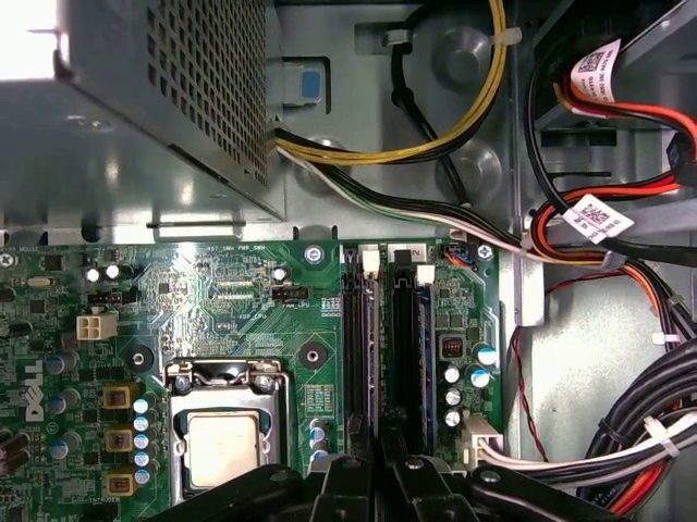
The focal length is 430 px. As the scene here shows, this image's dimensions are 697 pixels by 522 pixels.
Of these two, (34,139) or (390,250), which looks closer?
(34,139)

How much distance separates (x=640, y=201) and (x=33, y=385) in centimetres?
24.2

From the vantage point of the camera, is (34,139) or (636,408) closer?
(34,139)

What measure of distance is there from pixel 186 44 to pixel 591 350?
203mm

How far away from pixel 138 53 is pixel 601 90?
0.410 ft

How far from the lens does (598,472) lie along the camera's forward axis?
0.133 metres

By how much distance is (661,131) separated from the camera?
0.618 ft

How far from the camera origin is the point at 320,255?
184 mm

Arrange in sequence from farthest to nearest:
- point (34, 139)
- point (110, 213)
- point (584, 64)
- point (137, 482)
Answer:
point (137, 482) > point (110, 213) > point (584, 64) > point (34, 139)

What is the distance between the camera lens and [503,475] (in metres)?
0.097

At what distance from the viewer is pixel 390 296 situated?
17.3 cm

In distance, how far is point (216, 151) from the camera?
0.095 m

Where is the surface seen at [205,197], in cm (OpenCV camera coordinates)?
(-4.0, -2.0, 12.2)

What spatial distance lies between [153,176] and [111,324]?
114 mm

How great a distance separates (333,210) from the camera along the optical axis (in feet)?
0.635

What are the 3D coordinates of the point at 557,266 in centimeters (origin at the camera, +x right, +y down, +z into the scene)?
(9.6, 0.0, 19.6)

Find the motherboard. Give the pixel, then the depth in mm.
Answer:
[219, 295], 185 mm

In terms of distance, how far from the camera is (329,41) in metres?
0.195
